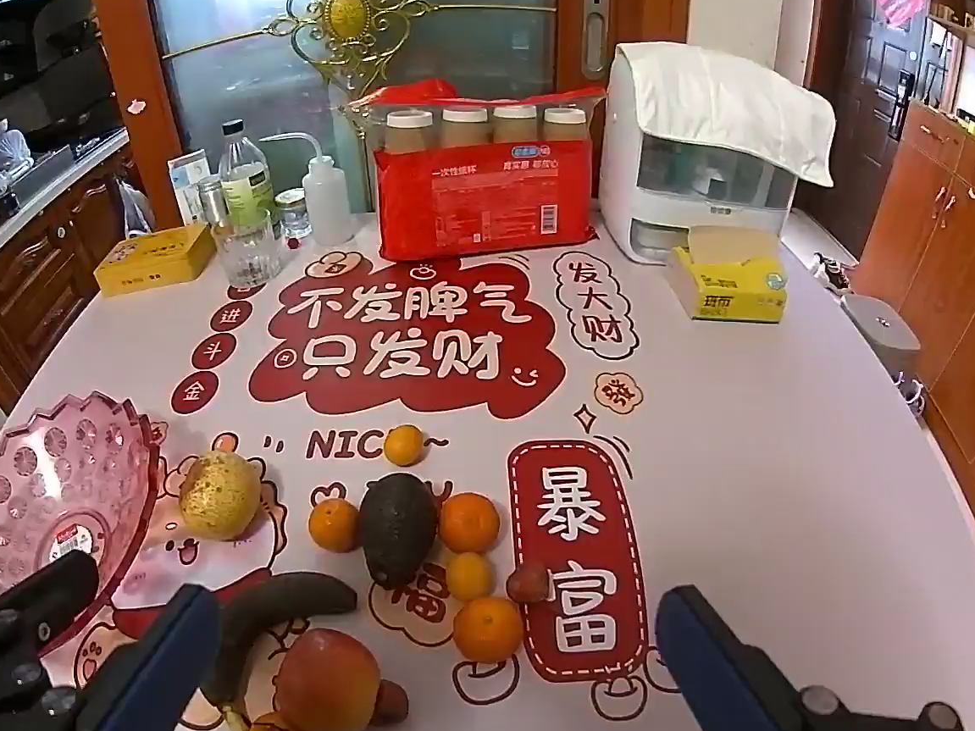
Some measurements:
**Which side edge of the image, left or right, would the pink plastic fruit bowl seen at column 63, row 483 reach first if pushed sideways along the shortest route out? Format: JSON**
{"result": "left"}

**Treated as a south-up map, would the red apple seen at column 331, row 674 lie to the north of the dark avocado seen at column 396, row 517? Format: JSON**
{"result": "yes"}

